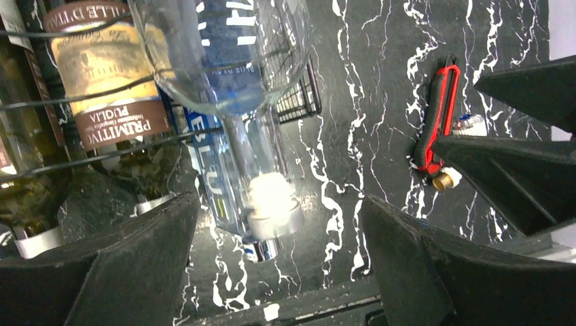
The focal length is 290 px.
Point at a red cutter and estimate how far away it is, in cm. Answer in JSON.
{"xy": [445, 83], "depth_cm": 37.2}
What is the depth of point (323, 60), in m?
0.34
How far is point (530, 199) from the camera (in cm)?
17.1
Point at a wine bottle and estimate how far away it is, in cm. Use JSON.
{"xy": [32, 147], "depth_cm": 21.6}
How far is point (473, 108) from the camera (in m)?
0.41
